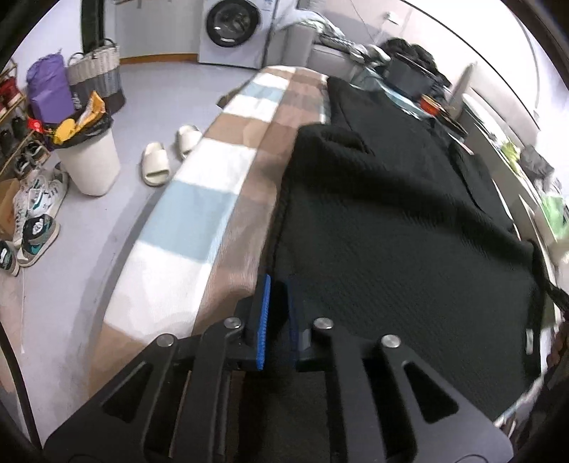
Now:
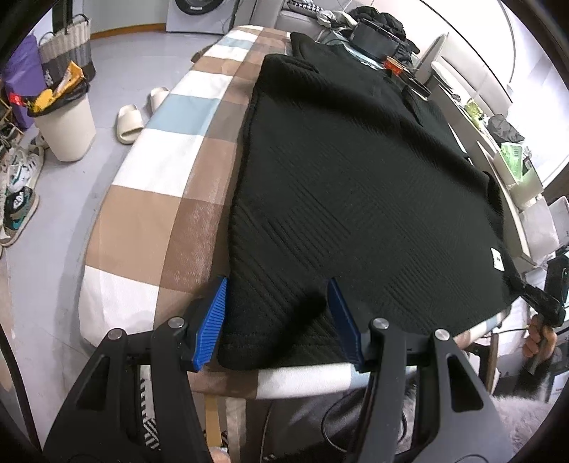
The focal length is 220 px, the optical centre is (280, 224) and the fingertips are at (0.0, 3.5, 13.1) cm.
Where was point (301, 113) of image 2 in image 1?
[342, 213]
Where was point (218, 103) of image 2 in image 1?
[235, 201]
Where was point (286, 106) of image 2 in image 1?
[324, 202]
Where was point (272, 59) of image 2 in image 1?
[309, 136]
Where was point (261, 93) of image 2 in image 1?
[293, 186]
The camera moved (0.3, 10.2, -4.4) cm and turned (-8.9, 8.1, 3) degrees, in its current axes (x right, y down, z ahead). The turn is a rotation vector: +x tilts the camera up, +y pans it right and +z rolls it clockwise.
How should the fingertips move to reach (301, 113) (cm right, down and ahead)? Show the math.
Same point in image 1: (342, 213)
Lens distortion: too large to triangulate
Estimated depth ≈ 24.0 cm
Right of the camera ≈ 2.6 cm
Down from the camera ≈ -13.4 cm
Offset = (right, down, depth) - fingertips = (2.6, -13.4, 24.0) - (0.0, 3.5, 13.1) = (2.6, -16.9, 10.9) cm
Between the fingers? no
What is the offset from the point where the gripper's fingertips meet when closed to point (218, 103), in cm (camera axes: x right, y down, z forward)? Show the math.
Same point in image 1: (235, 201)
Lens distortion: too large to triangulate
Estimated depth ≈ 23.7 cm
Right of the camera ≈ -7.7 cm
Down from the camera ≈ -15.1 cm
Offset = (right, down, depth) - fingertips = (-7.7, -15.1, 23.7) - (0.0, 3.5, 13.1) = (-7.7, -18.6, 10.6) cm
Between the fingers? no
